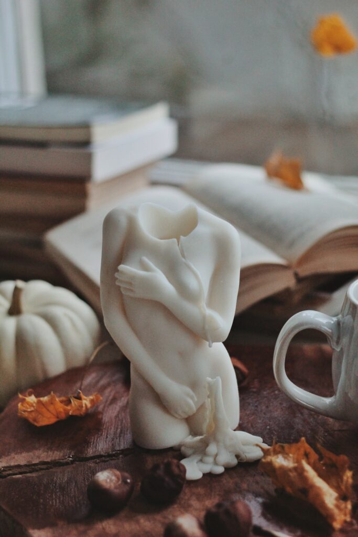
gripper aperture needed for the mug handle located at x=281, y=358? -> 1.2 inches
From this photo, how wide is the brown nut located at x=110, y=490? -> 0.8 inches
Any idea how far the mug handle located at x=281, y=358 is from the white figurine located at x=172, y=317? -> 2.2 inches
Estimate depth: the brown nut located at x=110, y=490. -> 15.8 inches
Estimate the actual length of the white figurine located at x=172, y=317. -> 4.1 inches
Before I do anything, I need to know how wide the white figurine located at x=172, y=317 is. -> 2.3 inches
